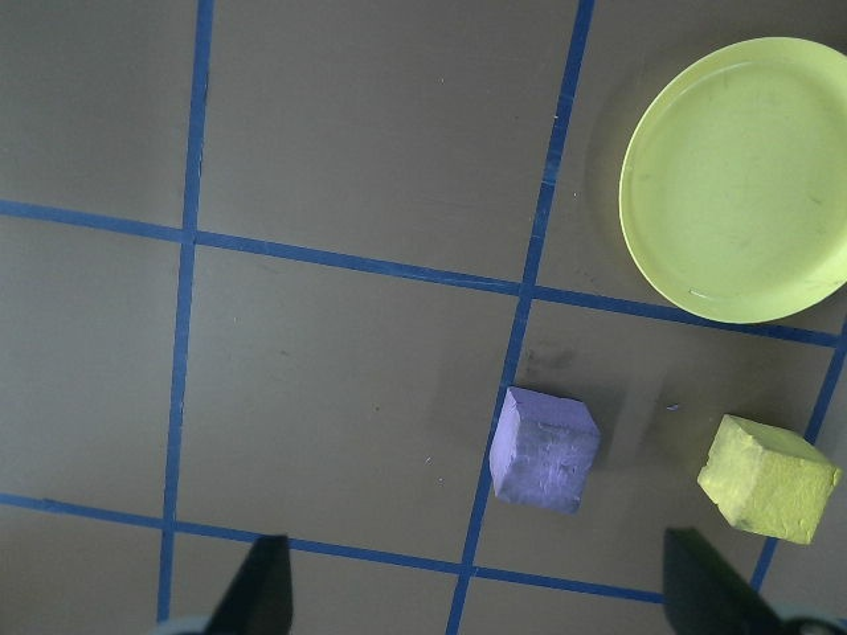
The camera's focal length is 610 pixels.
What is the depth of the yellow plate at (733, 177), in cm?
39.9
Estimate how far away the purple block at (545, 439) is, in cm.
43.7
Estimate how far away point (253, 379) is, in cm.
46.2
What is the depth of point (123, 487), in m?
0.488
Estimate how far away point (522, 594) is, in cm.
51.1
